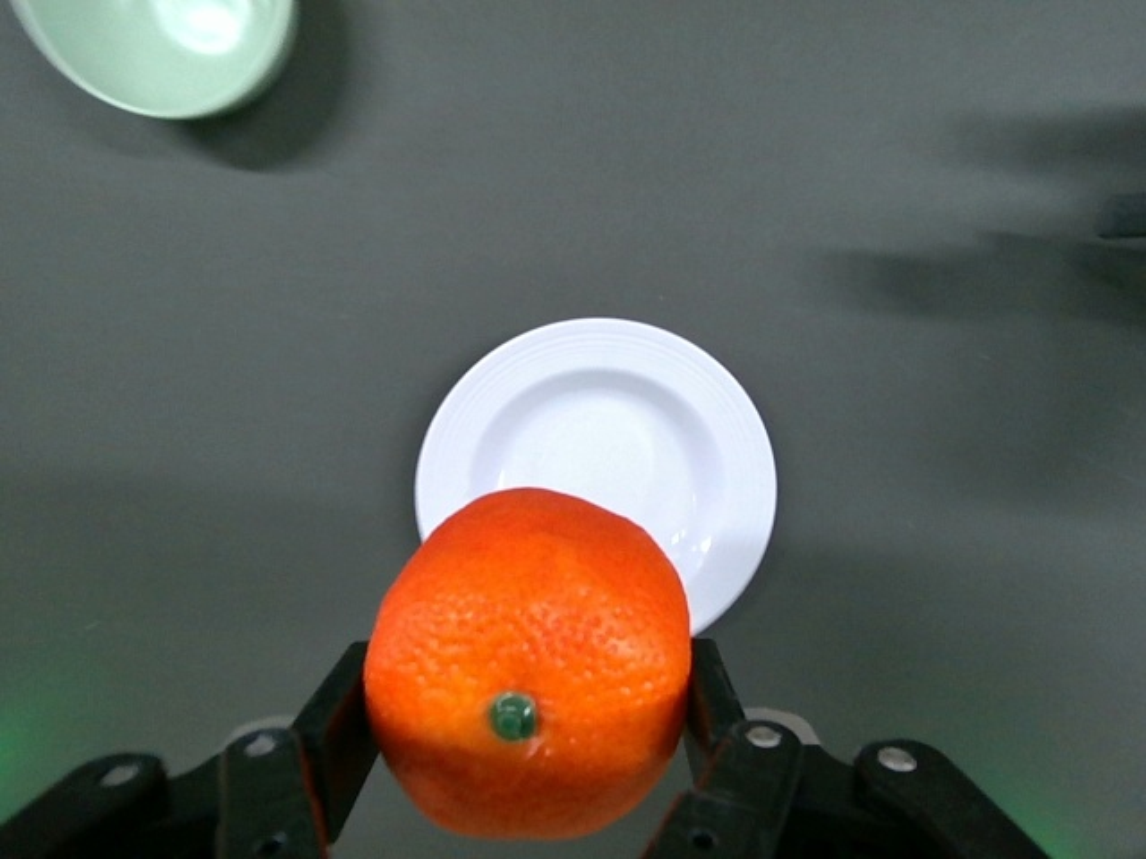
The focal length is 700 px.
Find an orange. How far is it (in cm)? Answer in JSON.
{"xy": [527, 671], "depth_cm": 12.5}
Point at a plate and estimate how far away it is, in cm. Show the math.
Location: (615, 412)
Opposite edges: (445, 399), (773, 514)
Size in the image = sqrt((773 - 445)^2 + (514 - 399)^2) = 348 px
Real size ≈ 21.6 cm
Distance = focal length * real size / size in the image = 700 * 21.6 / 348 = 43.4 cm
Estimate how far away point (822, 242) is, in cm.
43.1
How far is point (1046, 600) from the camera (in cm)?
48.5
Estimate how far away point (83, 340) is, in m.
0.433
